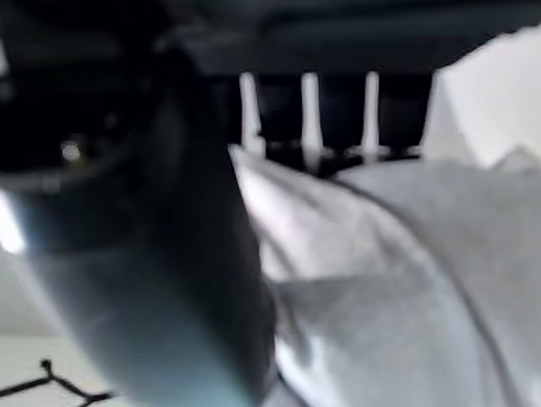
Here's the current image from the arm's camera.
the spot at pixel x=475, y=225 distance from viewpoint	10.8 centimeters
viewer distance to the spot at pixel x=394, y=354	10.4 centimeters
the spot at pixel x=494, y=329 distance from lens	9.9 centimeters
extra camera distance the spot at pixel x=484, y=214 compared to the spot at pixel x=227, y=322	2.6 centimeters
the spot at pixel x=227, y=322 to the spot at pixel x=484, y=214 dist	7.3 centimeters
